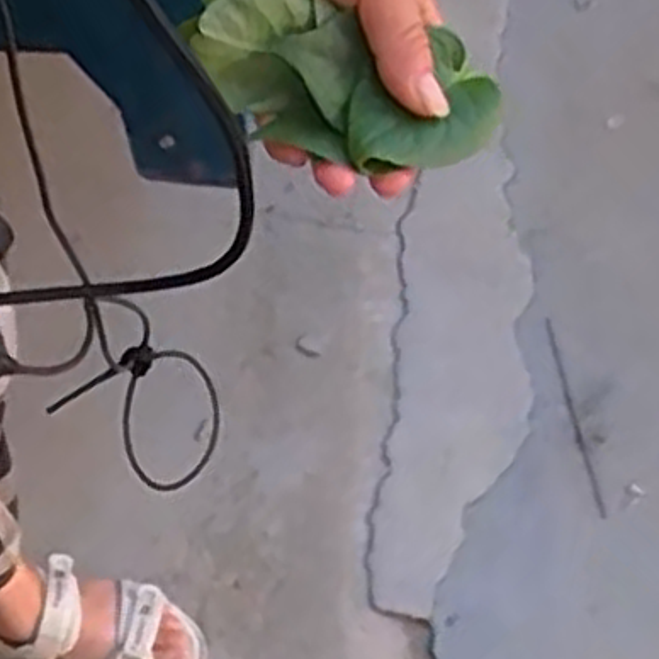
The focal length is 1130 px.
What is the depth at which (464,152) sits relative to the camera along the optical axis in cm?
39.9

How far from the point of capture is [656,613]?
1134 millimetres

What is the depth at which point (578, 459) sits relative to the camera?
4.016ft

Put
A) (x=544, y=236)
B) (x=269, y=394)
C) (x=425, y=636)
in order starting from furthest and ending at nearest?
1. (x=544, y=236)
2. (x=269, y=394)
3. (x=425, y=636)

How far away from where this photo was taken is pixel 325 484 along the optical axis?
1.193 m

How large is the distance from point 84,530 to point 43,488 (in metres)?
0.061

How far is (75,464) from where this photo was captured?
1.159 metres

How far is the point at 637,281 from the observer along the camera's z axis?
1332 millimetres

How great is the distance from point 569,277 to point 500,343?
130 mm

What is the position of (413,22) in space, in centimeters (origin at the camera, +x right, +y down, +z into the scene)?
(2.9, -10.6, 39.3)

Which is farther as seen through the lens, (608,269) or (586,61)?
(586,61)

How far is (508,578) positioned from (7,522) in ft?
1.649

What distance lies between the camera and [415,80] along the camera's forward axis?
393mm

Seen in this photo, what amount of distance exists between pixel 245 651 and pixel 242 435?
0.226 meters

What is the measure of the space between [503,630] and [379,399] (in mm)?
279

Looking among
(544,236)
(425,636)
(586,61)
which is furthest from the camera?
(586,61)

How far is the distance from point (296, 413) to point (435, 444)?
0.154 meters

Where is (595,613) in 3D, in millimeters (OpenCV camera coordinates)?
(260, 279, 1132)

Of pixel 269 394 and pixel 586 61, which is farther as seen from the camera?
pixel 586 61

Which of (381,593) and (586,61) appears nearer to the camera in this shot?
(381,593)

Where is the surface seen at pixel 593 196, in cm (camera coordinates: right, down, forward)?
(32.8, -16.6, 143.2)

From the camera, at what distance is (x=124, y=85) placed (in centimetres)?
81.3

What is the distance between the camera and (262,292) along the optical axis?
1.310 m
